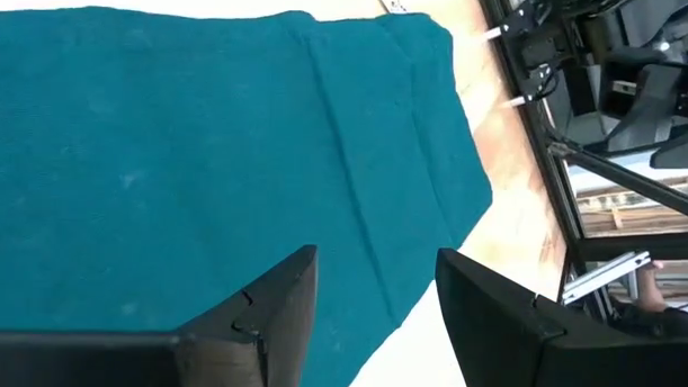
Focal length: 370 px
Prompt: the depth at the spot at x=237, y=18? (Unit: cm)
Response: 21.2

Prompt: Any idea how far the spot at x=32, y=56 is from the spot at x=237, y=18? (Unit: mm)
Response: 106

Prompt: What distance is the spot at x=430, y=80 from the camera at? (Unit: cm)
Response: 36.8

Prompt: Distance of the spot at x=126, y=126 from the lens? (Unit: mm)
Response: 160

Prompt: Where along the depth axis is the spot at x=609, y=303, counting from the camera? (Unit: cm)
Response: 72.8

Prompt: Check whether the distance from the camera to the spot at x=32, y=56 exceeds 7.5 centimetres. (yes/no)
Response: Yes

